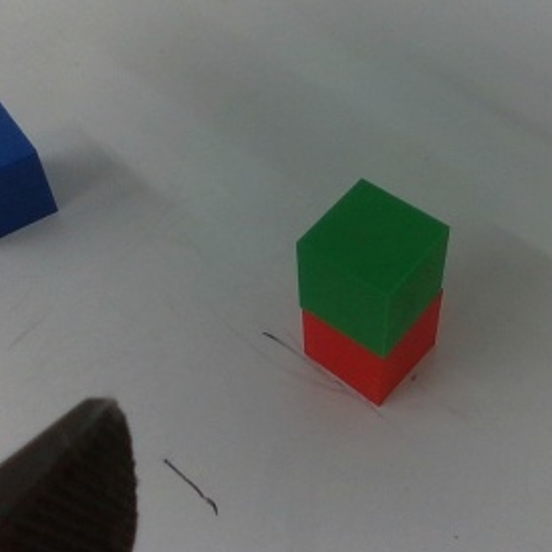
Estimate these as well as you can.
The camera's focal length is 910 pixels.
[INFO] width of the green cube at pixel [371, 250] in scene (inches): 2.6
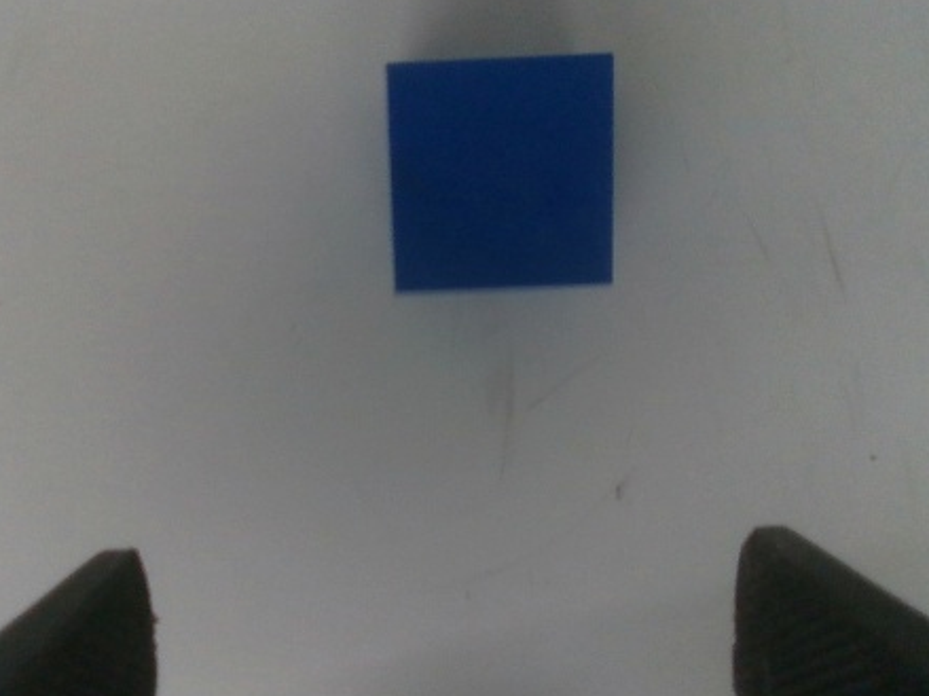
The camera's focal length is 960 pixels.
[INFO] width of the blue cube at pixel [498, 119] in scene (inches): 1.8
